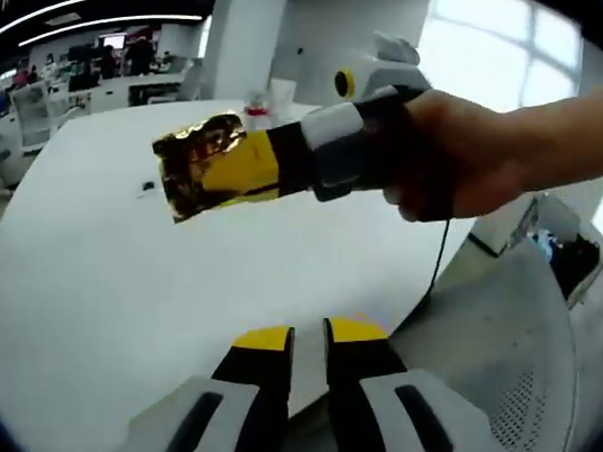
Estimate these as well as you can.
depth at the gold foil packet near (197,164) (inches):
5.0
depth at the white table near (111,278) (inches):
7.9
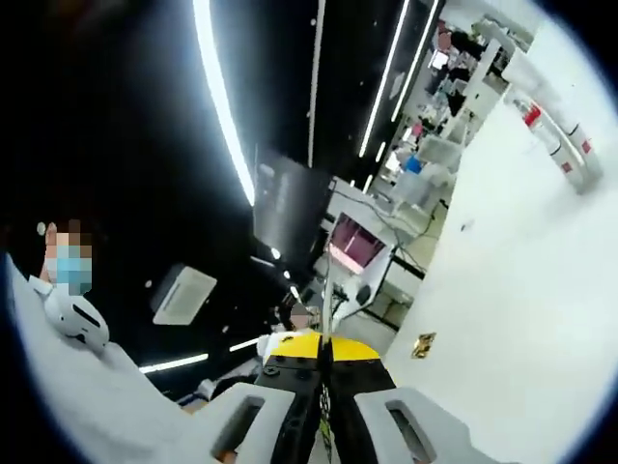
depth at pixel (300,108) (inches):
100.0
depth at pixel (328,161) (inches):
175.8
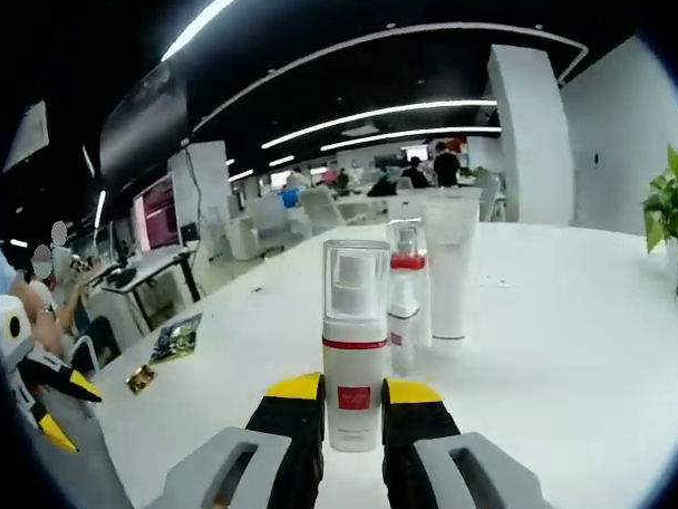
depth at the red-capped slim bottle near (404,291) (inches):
8.7
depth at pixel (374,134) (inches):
187.6
